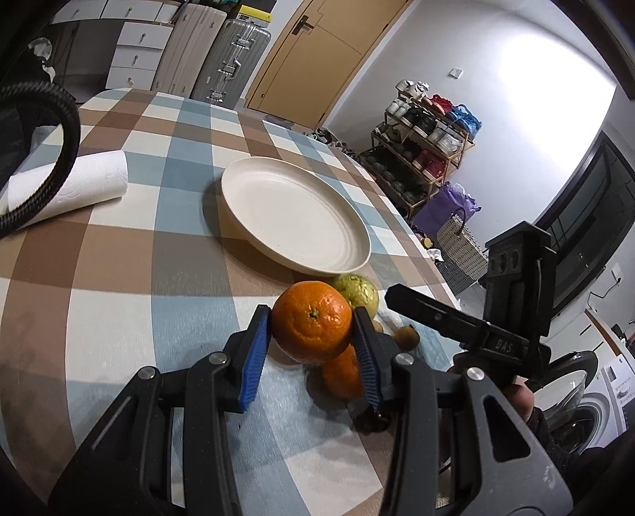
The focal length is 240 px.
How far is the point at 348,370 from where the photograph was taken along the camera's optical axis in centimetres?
15.4

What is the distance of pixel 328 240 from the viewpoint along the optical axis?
30.4 centimetres

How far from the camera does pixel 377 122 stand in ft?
7.193

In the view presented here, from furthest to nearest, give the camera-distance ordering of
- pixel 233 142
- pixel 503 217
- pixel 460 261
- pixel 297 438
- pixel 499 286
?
pixel 503 217, pixel 460 261, pixel 233 142, pixel 499 286, pixel 297 438

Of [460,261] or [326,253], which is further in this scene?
[460,261]

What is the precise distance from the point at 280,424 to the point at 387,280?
241mm

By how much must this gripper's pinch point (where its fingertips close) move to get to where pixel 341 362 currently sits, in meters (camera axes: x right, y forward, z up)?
(0.021, 0.027, -0.046)

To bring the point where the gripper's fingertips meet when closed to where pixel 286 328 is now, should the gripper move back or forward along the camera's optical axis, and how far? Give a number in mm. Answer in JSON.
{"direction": "back", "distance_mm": 24}

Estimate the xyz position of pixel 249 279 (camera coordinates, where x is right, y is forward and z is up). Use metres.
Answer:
(-0.052, 0.204, -0.026)

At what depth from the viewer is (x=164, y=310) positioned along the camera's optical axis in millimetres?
143

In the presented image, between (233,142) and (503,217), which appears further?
(503,217)

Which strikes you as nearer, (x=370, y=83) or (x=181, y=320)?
(x=181, y=320)

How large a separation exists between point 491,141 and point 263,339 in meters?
2.055

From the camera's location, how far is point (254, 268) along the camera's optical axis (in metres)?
0.216

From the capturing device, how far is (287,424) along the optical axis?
0.438 ft

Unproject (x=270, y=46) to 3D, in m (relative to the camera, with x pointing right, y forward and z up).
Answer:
(-0.380, 1.673, 1.896)

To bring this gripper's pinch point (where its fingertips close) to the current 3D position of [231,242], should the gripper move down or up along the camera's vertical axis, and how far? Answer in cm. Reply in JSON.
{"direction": "up", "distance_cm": 4.1}

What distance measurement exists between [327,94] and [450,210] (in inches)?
78.18

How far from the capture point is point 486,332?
0.386 ft

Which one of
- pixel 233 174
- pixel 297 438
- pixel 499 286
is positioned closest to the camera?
pixel 297 438

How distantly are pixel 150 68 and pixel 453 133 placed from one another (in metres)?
2.134

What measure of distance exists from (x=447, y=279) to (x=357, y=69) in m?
2.484

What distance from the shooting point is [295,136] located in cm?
55.6

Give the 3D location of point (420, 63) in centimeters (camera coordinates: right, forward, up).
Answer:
(109.0, 171.3, 184.3)

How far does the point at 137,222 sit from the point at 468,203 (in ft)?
5.317

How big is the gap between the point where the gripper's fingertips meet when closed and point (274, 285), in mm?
89

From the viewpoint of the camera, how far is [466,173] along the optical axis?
1.538m
